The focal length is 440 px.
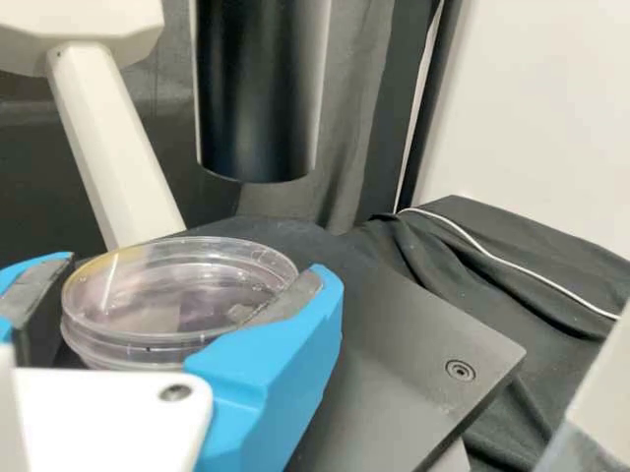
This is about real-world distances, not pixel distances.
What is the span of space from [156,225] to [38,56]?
12.1 cm

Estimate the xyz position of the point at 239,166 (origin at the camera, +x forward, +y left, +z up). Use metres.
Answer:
(0.136, 0.023, 0.021)

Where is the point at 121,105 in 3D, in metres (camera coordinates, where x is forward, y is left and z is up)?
(0.261, 0.113, 0.076)

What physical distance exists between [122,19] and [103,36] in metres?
0.018

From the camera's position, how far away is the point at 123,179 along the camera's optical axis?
0.249 metres

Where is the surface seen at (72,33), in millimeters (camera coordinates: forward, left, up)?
(254, 138, 115)

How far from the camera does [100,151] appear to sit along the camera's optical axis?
24.8 cm

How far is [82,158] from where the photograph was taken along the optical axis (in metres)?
0.252

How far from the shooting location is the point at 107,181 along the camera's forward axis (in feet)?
0.811

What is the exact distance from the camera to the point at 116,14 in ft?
0.890

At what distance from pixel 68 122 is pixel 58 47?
0.144 ft

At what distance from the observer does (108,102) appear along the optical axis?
0.842 ft

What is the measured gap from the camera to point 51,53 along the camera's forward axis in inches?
10.05

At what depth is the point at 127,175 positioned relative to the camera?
9.88 inches

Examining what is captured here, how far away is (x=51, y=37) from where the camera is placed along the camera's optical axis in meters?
0.249
